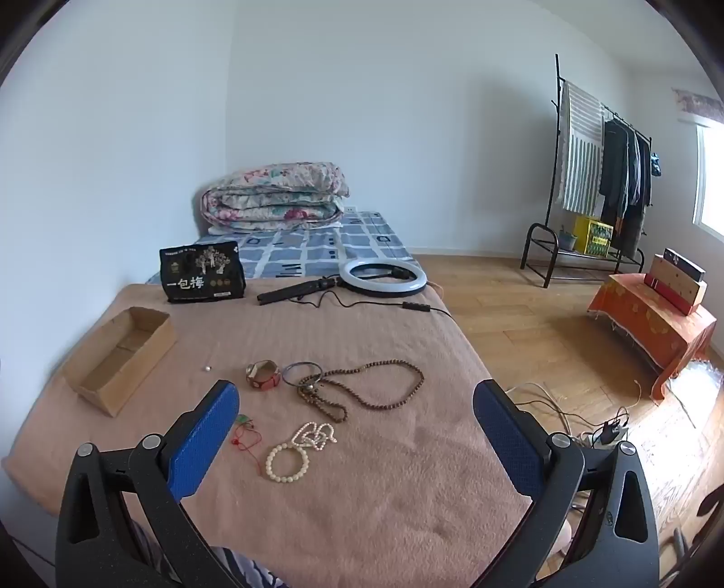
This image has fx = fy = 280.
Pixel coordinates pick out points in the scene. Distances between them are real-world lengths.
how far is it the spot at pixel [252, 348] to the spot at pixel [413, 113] I get 168.6 cm.
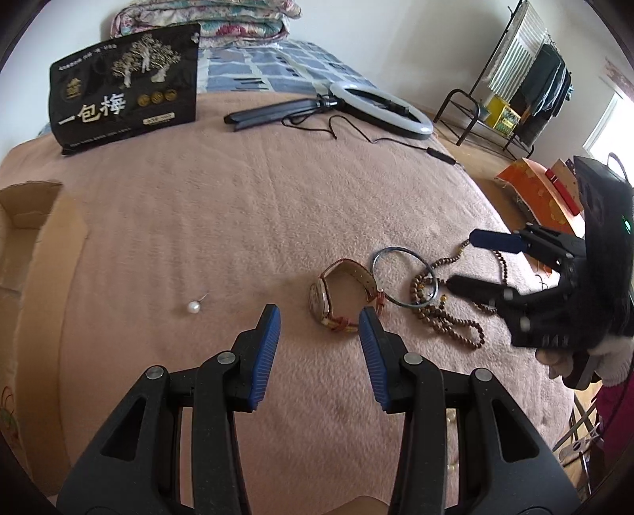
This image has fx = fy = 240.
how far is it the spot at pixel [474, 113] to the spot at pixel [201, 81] I get 174.3 cm.
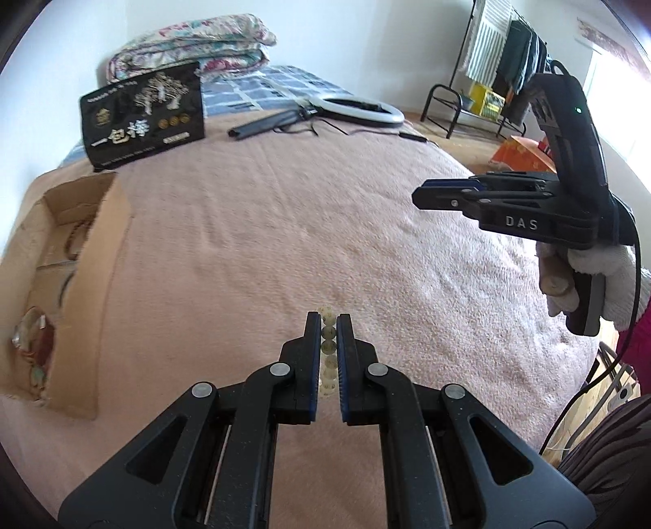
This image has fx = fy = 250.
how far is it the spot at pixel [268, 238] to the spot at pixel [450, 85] I get 193.6 cm.
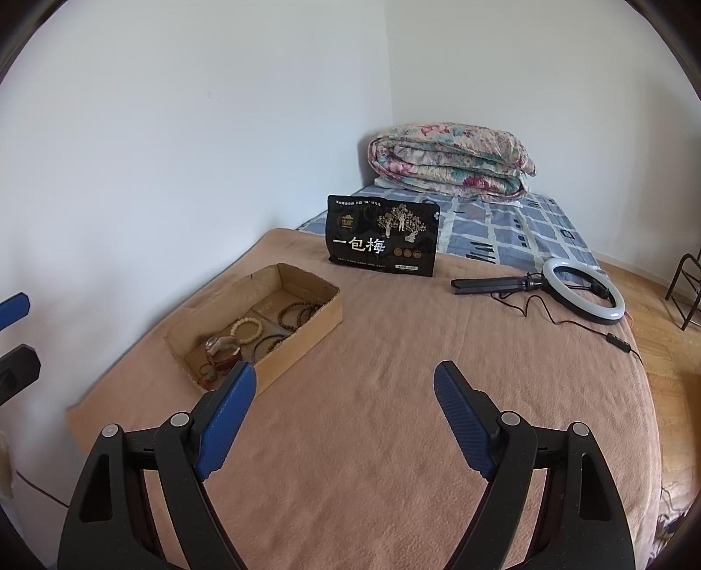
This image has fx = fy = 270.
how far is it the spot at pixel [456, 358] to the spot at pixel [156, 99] I get 70.2 cm.
